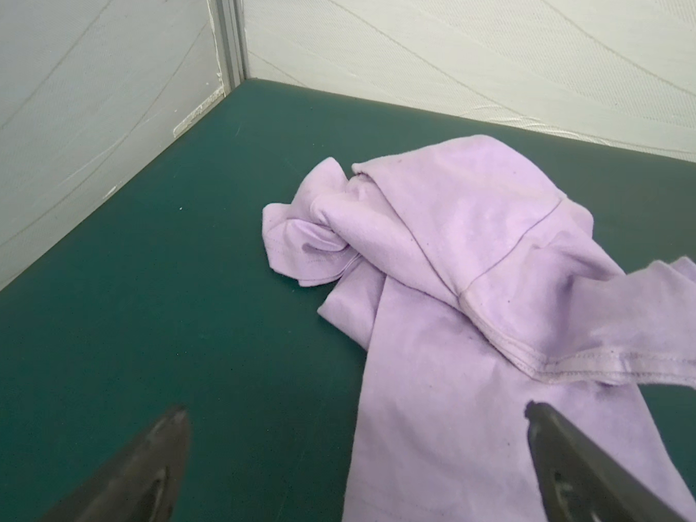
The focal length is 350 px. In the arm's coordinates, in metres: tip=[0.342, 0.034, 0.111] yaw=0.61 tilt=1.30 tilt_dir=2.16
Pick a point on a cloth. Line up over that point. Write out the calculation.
Cloth: at (484, 280)
Going straight down, the gripper lands at: (339, 517)
Error right in the image ≈ 0.079 m
Error up in the image ≈ 0.095 m
Image right, in the arm's axes = (cos(yaw), sin(yaw)) = (cos(0.61), sin(0.61)) = (0.820, 0.573)
Image up, in the arm's axes = (-sin(yaw), cos(yaw)) = (-0.573, 0.820)
Move = error right * image right + error up * image up = 0.079 * (0.820, 0.573) + 0.095 * (-0.573, 0.820) = (0.010, 0.123) m
Target = tip + move = (0.342, 0.034) + (0.010, 0.123) = (0.352, 0.157) m
Distance to move = sqrt(0.010^2 + 0.123^2) = 0.123 m
Lined up before the move (within 0.02 m)? 0.123 >= 0.02, so no
